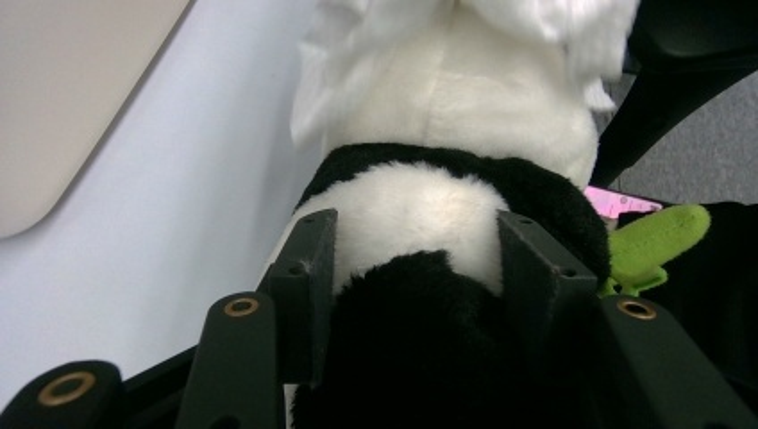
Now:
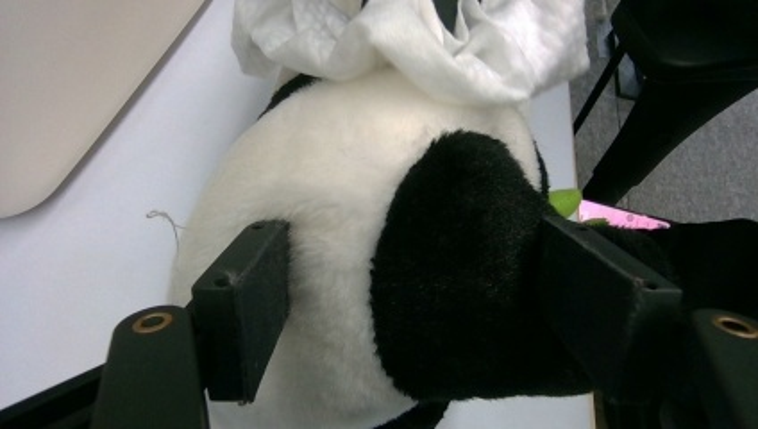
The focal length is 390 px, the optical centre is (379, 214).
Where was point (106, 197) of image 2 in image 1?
[105, 211]
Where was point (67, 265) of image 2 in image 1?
[71, 283]
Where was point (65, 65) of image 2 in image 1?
[54, 81]
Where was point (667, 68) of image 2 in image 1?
[665, 59]
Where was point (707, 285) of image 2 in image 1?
[697, 271]
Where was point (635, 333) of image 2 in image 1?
on the gripper
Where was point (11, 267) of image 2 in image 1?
[15, 287]
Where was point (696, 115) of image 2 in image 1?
[690, 100]
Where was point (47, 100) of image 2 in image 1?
[38, 119]
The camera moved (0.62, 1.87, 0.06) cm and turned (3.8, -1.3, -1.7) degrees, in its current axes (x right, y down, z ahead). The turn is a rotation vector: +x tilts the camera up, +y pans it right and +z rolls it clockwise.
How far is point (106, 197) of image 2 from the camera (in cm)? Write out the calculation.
Same point in image 1: (105, 211)
Lens distortion: small
With the camera's turn undone = (105, 211) rotated by (-3.8, 1.3, 1.7) degrees = (118, 229)
Parallax in y = 229 - 197 = 32 px
Pixels from centre = 229 - 214 = 15 px
Depth = (focal length · move down - pixels from centre · move ahead) / parallax = (390 · 1.87 - 15 · 0.06) / 32 = (729.3 - 0.9) / 32 = 728.4 / 32 = 22.8 cm
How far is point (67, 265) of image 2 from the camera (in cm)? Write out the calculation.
Same point in image 1: (71, 283)
Lens distortion: small
With the camera's turn undone = (71, 283) rotated by (-3.8, 1.3, 1.7) degrees = (79, 300)
Parallax in y = 300 - 265 = 35 px
Pixels from centre = 300 - 214 = 86 px
Depth = (focal length · move down - pixels from centre · move ahead) / parallax = (390 · 1.87 - 86 · 0.06) / 35 = (729.3 - 5.16) / 35 = 724.14 / 35 = 20.7 cm
